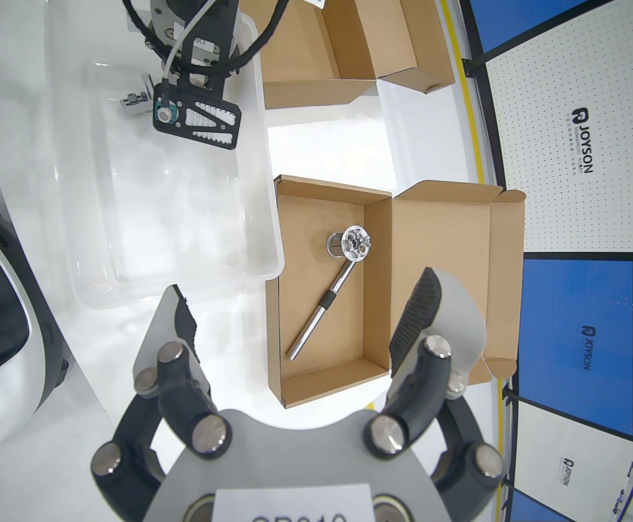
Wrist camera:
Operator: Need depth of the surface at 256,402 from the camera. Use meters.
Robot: 0.373 meters.
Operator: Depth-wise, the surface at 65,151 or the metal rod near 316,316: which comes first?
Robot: The surface at 65,151.
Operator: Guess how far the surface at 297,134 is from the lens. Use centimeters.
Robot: 38.7 centimeters.
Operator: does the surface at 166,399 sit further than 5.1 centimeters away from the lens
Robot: Yes.
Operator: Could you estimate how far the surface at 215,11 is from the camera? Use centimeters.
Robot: 15.5 centimeters.
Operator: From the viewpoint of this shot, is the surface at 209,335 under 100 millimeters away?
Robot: No.
